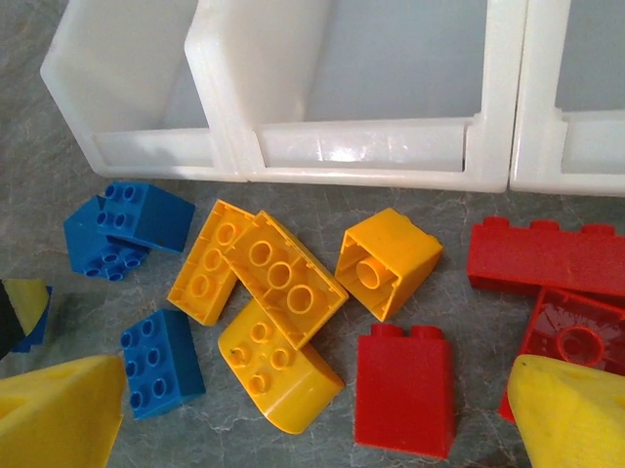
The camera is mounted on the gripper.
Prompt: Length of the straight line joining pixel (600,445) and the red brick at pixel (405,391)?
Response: 7.4 cm

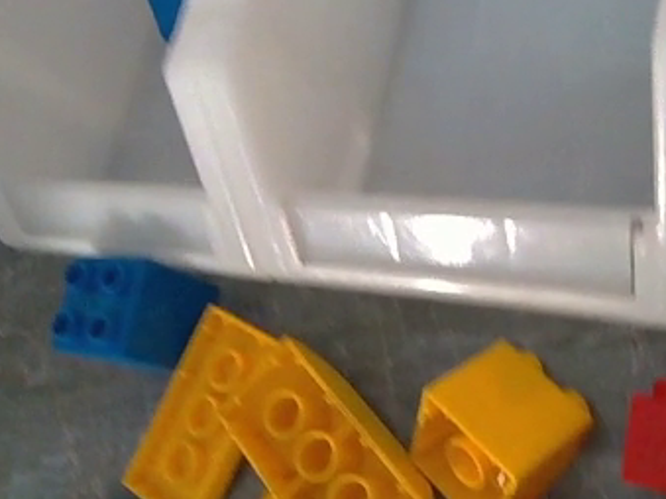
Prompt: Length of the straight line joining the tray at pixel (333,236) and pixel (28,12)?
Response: 15.3 cm

